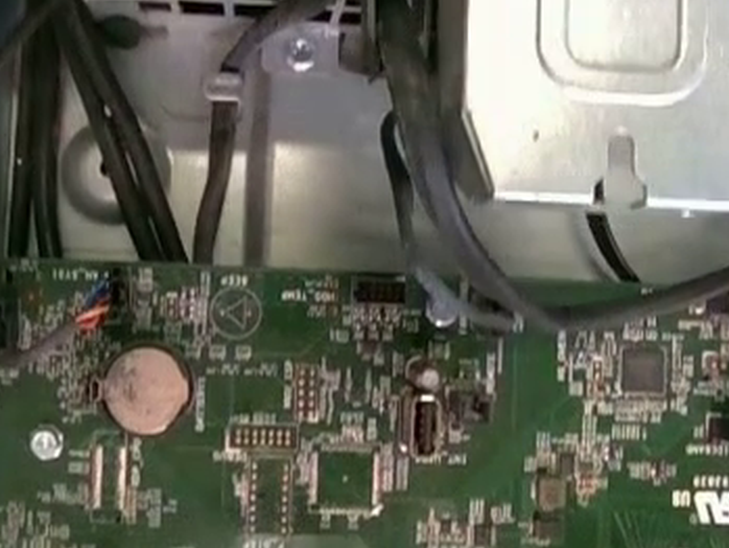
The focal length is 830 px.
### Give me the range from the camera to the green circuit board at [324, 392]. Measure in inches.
Somewhere near 8.0 inches.

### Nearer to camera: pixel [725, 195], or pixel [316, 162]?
Pretty sure it's pixel [725, 195].

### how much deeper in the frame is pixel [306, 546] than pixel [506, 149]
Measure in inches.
The gap is 3.0 inches.

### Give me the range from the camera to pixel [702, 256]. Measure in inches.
9.0 inches, roughly.

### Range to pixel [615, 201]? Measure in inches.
Roughly 5.1 inches.

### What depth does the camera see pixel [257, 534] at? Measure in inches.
Maybe 7.8 inches.

